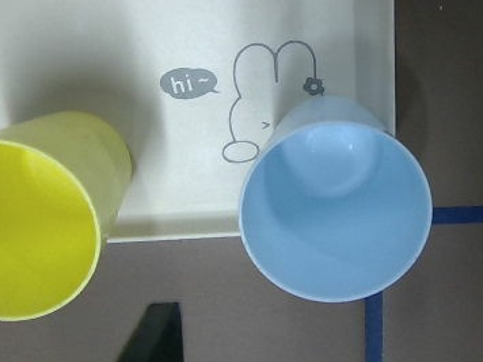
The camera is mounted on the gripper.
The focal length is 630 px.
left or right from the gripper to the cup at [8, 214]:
Left
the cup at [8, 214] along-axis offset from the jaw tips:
12 centimetres
